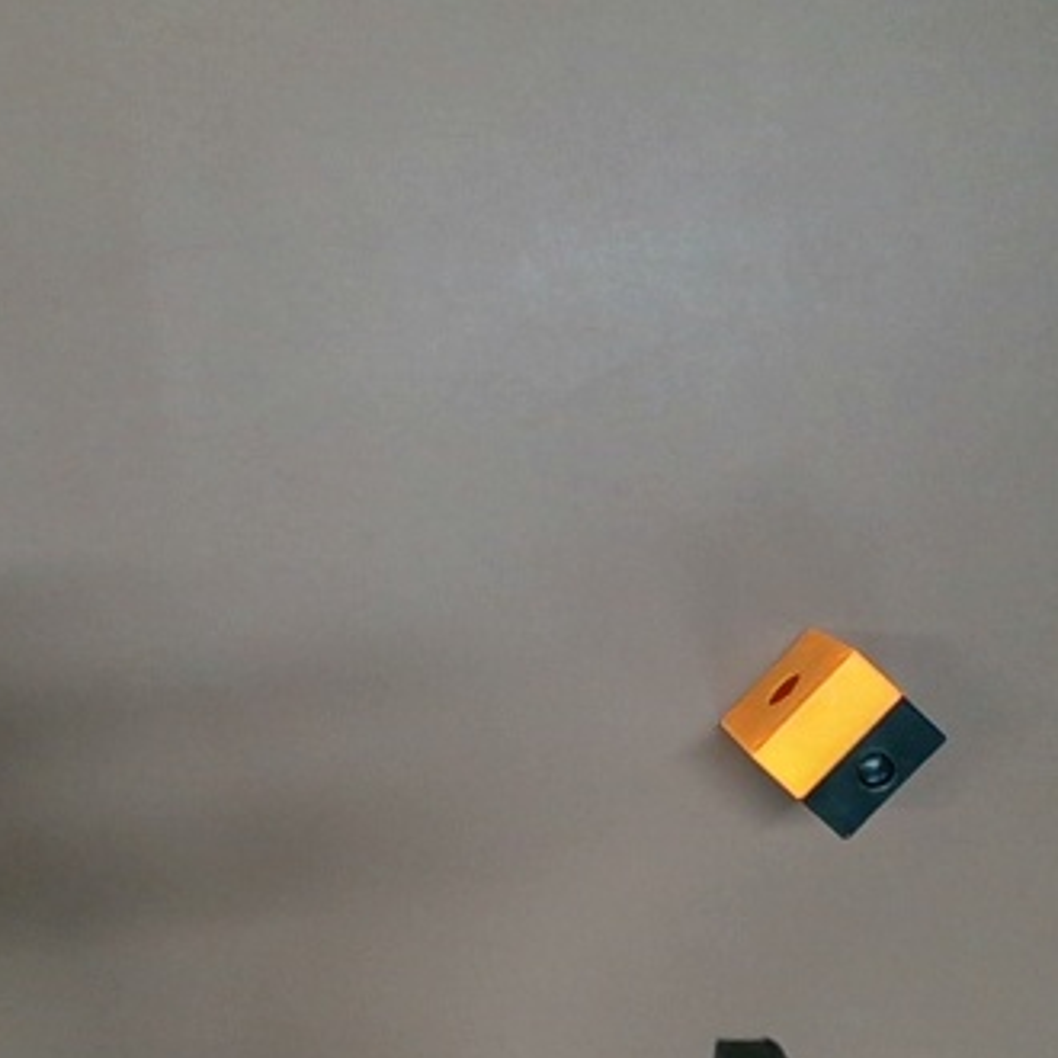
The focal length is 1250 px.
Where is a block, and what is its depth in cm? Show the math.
Location: (825, 722)
Edge pixels: (770, 669), (893, 792)
Apparent size = √((893 - 770)² + (792 - 669)²) = 174 px
Actual size ≈ 8.6 cm
Distance from the camera = focal length × actual size / apparent size = 1250 × 8.6 / 174 = 61.8 cm
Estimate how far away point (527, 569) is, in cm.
65.7
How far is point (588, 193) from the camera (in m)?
0.63
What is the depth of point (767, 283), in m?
0.63
